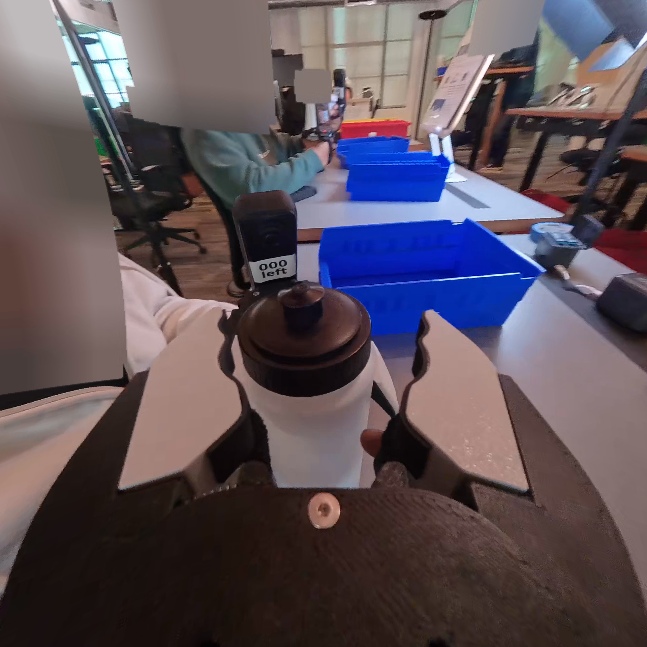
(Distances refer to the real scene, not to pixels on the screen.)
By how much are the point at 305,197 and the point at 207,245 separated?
6.534 feet

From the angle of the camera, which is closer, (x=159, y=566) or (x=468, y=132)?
(x=159, y=566)

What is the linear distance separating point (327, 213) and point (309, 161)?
23.9 cm

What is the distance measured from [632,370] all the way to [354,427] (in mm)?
438

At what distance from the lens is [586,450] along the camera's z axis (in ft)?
0.914

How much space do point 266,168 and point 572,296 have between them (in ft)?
2.685

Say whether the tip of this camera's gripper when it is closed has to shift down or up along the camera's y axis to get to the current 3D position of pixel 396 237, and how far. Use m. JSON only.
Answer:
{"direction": "up", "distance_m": 0.159}

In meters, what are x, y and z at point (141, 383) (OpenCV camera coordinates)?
(-0.054, 0.018, 0.081)

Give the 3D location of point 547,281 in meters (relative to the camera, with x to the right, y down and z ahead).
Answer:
(0.430, -0.080, 0.521)

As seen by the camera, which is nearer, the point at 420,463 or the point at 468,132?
the point at 420,463

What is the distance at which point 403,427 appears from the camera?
70mm

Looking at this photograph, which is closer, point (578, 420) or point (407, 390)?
point (407, 390)

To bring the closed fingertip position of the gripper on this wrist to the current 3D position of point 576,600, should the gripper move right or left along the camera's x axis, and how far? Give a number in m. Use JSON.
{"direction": "right", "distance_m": 0.042}

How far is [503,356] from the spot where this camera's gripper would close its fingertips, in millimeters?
351

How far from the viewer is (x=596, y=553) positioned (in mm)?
49

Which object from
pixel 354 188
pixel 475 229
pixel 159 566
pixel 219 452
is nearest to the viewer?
pixel 159 566

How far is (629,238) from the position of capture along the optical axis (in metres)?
1.606

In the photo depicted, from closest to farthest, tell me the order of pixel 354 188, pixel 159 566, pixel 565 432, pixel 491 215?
pixel 159 566 → pixel 565 432 → pixel 491 215 → pixel 354 188

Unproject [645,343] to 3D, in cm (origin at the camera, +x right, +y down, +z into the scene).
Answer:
(45.8, 2.9, 38.6)

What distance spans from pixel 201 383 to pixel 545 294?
601 millimetres

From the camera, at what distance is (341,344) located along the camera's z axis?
0.376ft

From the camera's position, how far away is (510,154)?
4.569 metres

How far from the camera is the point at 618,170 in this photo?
167.7cm

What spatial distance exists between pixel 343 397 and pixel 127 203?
2.729 metres

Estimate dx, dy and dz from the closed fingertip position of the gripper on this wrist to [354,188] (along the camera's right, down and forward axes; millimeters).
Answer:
(96, -406, 688)

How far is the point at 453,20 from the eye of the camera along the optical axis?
4.784 m

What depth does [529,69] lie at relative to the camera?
9.854 ft
